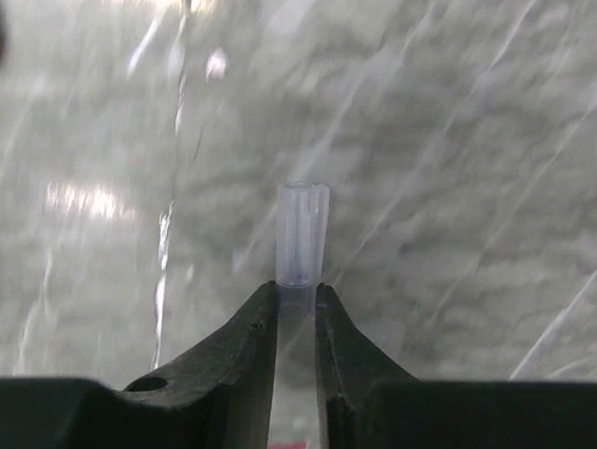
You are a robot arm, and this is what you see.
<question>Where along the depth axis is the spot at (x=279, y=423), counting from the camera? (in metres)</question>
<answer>Approximately 0.167 m.</answer>
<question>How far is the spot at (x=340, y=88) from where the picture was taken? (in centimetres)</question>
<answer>Roughly 13.4 cm.</answer>
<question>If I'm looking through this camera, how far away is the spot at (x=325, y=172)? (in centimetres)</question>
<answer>14.1 cm from the camera.</answer>
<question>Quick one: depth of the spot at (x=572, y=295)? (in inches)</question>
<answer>Estimated at 6.3 in.</answer>
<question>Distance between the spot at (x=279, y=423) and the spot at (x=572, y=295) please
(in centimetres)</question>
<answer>I'd say 11.1 cm.</answer>
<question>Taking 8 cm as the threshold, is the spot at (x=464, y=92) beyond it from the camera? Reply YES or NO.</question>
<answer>YES</answer>
